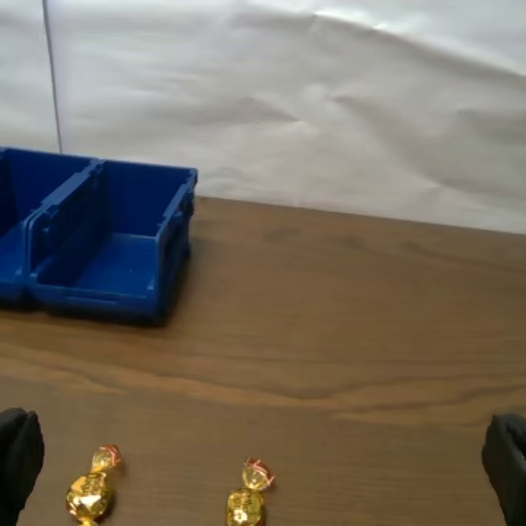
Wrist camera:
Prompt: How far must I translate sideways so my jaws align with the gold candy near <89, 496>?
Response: It comes to 9.4 cm to the left.

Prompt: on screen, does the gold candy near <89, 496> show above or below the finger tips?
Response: The gold candy near <89, 496> appears below the finger tips in the photo.

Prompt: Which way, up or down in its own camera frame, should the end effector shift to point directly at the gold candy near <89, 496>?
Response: Move down in the image.

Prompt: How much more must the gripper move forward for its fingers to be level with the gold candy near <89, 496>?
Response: About 8.5 cm.

